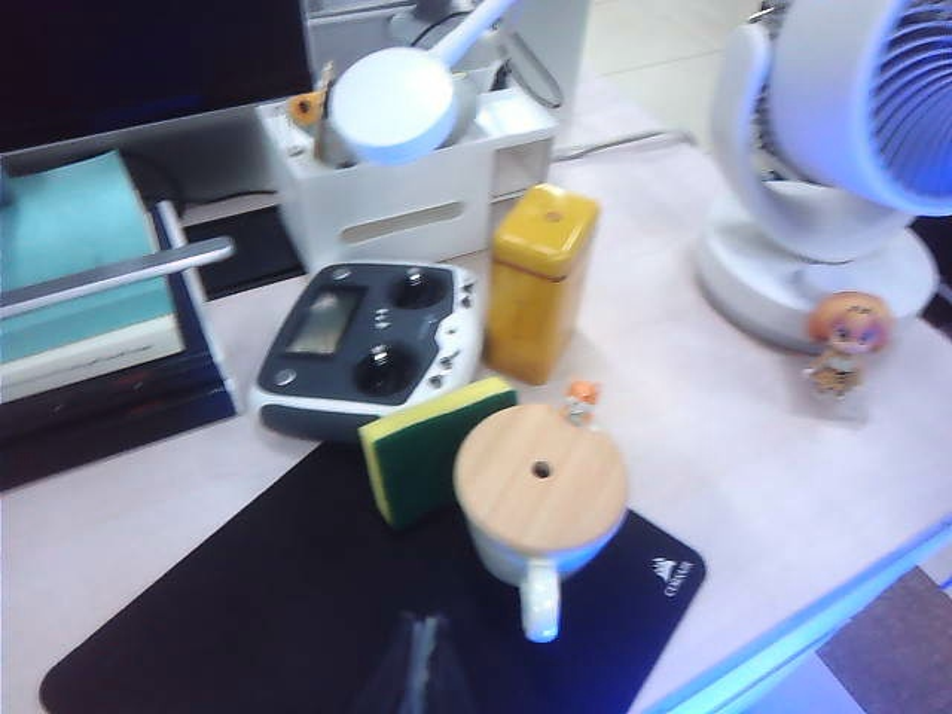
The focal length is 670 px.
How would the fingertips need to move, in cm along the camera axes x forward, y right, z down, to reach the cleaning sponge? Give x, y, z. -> (33.6, -4.0, 1.8)
